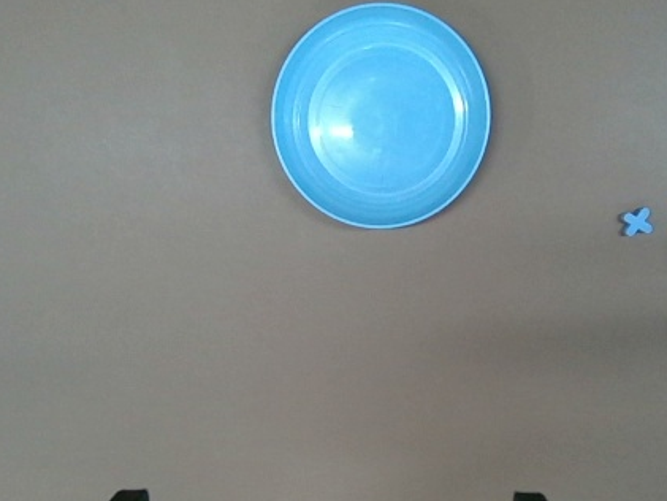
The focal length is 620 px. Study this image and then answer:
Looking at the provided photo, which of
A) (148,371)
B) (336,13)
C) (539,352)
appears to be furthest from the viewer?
(148,371)

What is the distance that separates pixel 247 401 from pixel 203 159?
0.815 ft

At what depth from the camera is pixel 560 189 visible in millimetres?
578

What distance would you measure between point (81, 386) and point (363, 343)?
0.302 m

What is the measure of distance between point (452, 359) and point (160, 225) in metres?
0.320

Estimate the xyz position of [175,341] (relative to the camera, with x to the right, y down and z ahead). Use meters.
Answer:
(-0.162, 0.094, 0.635)

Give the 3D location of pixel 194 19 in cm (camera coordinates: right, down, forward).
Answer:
(-12.9, -21.5, 59.8)

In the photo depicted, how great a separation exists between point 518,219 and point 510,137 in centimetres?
7.8

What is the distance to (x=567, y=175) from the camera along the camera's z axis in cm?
57.6

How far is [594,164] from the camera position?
573 mm

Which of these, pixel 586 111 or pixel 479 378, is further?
pixel 479 378

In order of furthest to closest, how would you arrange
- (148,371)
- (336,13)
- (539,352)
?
(148,371)
(539,352)
(336,13)

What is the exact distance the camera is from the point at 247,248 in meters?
0.616

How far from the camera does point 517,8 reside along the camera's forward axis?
1.855ft

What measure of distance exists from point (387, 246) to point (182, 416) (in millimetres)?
279

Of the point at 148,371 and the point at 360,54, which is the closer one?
the point at 360,54

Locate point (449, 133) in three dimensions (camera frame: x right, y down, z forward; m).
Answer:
(0.108, -0.108, 0.575)

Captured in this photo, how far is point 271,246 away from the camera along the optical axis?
61.4 centimetres

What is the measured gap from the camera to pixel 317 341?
619 millimetres

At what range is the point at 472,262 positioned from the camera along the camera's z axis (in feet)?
1.950

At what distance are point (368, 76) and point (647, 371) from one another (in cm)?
39.7

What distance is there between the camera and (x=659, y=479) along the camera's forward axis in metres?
0.597

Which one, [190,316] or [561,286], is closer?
[561,286]
